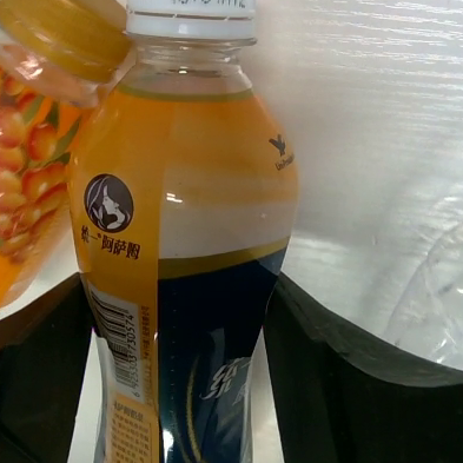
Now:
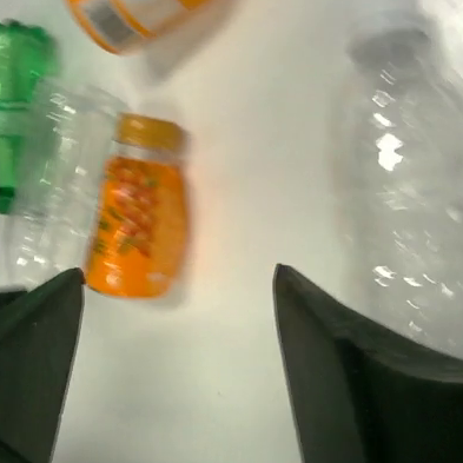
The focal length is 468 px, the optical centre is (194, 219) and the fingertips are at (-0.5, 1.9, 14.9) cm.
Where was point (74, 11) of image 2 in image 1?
out of view
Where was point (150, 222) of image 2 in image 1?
[40, 218]
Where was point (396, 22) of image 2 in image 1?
out of view
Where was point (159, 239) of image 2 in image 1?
[44, 239]
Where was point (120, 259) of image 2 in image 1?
out of view
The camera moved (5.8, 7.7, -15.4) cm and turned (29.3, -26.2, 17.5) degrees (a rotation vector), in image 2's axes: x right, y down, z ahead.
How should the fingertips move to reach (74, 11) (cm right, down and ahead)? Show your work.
Match in image 1: out of view, so can't triangulate
Estimated depth ≈ 26.7 cm
Right of the camera = (x - centre x) · depth / focal length = (74 - 194) · 26.7 / 468 = -6.8 cm
Down from the camera = (y - centre y) · depth / focal length = (11 - 219) · 26.7 / 468 = -11.9 cm
Offset = (right, down, depth) - fingertips = (-6.8, -11.9, 26.7) - (-0.5, 1.9, 14.9) = (-6.3, -13.8, 11.8) cm
Between the fingers? no
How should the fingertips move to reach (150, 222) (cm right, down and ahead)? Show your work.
Match in image 1: (40, 218)
Lens distortion: small
Without the rotation = (40, 218) rotated by (-29.3, 26.2, -17.5) degrees = (304, 495)
Shift in y = 495 - 222 = 273 px
Pixels from centre = 495 - 219 = 276 px
Depth = (focal length · move down - pixels from centre · move ahead) / shift = (468 · 7.7 - 276 · (-15.4)) / 273 = (3603.6 - (-4250.4)) / 273 = 7854 / 273 = 28.8 cm
Right of the camera = (x - centre x) · depth / focal length = (150 - 194) · 28.8 / 468 = -2.7 cm
Down from the camera = (y - centre y) · depth / focal length = (222 - 219) · 28.8 / 468 = 0.2 cm
Offset = (right, down, depth) - fingertips = (-2.7, 0.2, 28.8) - (-0.5, 1.9, 14.9) = (-2.2, -1.7, 13.9) cm
Between the fingers? no
